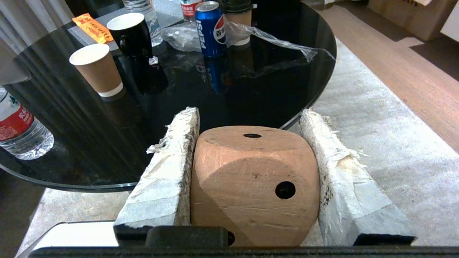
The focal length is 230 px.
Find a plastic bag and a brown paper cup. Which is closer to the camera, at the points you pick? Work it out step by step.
Plastic bag: at (179, 34), depth ≈ 60.0 cm
Brown paper cup: at (91, 59), depth ≈ 45.8 cm
Depths: 45.8 < 60.0
Closer: brown paper cup
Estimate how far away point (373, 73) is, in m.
1.14
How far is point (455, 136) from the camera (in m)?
0.86
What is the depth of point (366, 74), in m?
1.14
